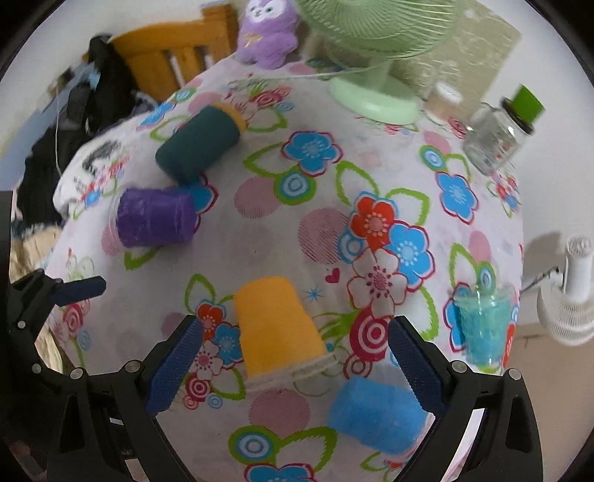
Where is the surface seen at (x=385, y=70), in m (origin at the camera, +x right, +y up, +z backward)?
(0.148, 0.302, -0.264)

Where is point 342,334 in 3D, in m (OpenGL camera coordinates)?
(0.046, -0.079, -0.210)

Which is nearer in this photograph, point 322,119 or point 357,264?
point 357,264

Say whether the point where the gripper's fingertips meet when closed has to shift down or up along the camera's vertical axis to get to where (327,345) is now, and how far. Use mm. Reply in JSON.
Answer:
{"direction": "down", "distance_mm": 53}

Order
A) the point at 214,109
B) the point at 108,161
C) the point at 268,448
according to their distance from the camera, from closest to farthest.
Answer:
the point at 268,448 → the point at 214,109 → the point at 108,161

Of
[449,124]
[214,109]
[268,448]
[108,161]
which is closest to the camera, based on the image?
[268,448]

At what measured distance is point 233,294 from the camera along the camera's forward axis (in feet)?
0.72

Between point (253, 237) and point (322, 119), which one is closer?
point (253, 237)

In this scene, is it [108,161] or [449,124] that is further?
[449,124]

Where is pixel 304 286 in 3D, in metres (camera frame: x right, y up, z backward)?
(0.009, -0.033, -0.224)

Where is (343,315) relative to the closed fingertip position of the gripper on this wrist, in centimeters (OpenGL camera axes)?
(4.7, -2.5, -8.7)

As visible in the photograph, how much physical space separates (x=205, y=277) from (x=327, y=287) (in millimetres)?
126

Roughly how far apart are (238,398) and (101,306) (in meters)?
0.20

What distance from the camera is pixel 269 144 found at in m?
0.28

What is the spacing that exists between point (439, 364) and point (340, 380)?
0.15 meters

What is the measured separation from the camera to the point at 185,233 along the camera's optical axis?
0.21 metres

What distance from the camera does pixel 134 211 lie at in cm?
17.6

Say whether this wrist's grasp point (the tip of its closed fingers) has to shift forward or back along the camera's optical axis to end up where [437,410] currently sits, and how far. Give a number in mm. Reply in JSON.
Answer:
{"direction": "back", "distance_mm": 74}

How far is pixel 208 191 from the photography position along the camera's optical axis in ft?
0.84

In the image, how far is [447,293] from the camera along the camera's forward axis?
0.735 feet

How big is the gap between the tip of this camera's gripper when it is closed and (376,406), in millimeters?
105

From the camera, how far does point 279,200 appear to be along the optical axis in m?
0.25

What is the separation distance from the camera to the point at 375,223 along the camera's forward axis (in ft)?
0.81

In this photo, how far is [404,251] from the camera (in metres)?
0.24

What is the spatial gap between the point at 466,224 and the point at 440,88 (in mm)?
250

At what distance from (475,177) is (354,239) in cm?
27.2

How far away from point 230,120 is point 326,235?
7.07 inches
